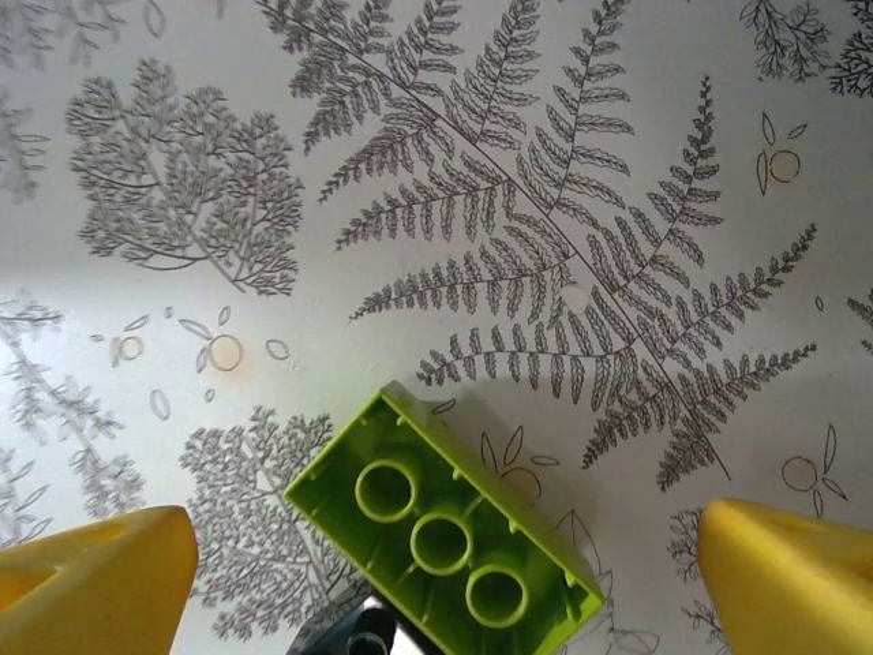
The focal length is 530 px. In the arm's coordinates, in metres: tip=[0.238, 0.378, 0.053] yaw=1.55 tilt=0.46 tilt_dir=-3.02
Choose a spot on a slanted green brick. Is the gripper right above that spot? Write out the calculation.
Slanted green brick: at (441, 539)
Where the gripper would land: (453, 494)
Error right in the image ≈ -0.003 m
Error up in the image ≈ -0.010 m
Image right, in the arm's axes = (cos(yaw), sin(yaw)) = (cos(1.55), sin(1.55)) = (0.021, 1.000)
Image up, in the arm's axes = (-sin(yaw), cos(yaw)) = (-1.000, 0.021)
Move = error right · image right + error up · image up = -0.003 · (0.021, 1.000) + (-0.010) · (-1.000, 0.021) = (0.010, -0.003) m
Goal = tip + move = (0.238, 0.378) + (0.010, -0.003) = (0.248, 0.375) m
Length of the move = √(0.010² + (-0.003)²) = 0.010 m
Lined up (within 0.02 m)? 0.010 < 0.02, so yes
